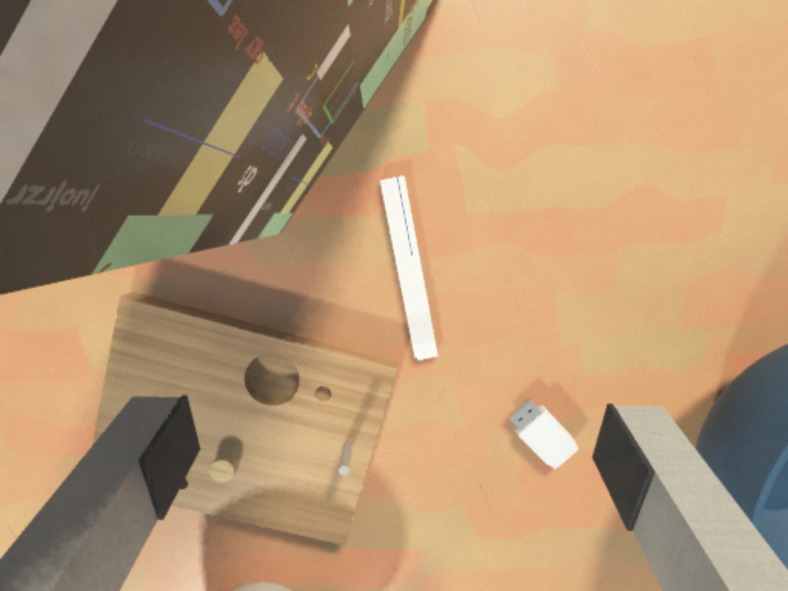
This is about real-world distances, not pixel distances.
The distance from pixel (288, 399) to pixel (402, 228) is 99 millimeters.
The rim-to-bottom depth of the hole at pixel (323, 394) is 3 millimeters.
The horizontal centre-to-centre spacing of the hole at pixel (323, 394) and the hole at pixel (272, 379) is 25 millimeters.
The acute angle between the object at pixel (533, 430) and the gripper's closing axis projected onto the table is 46 deg.
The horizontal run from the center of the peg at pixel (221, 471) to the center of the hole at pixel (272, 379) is 50 millimeters.
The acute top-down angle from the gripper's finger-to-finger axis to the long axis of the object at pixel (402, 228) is 78 deg.
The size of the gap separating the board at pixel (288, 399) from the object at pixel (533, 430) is 62 millimeters.
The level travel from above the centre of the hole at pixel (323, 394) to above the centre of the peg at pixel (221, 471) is 60 millimeters.
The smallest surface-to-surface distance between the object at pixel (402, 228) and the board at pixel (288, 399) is 9 millimeters.
